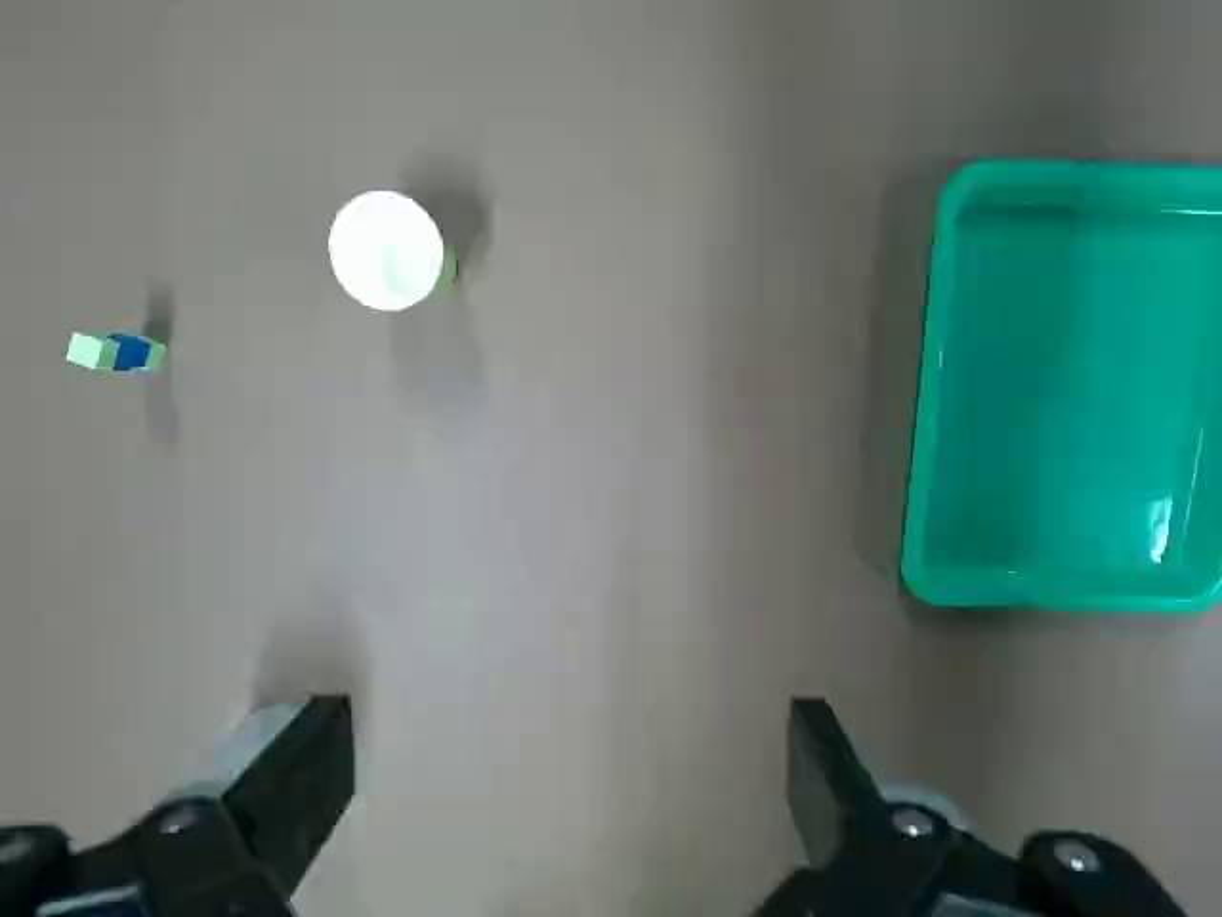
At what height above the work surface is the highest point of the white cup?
9 centimetres
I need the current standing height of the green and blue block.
8 centimetres
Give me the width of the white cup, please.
7 centimetres
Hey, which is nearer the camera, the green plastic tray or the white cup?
the white cup
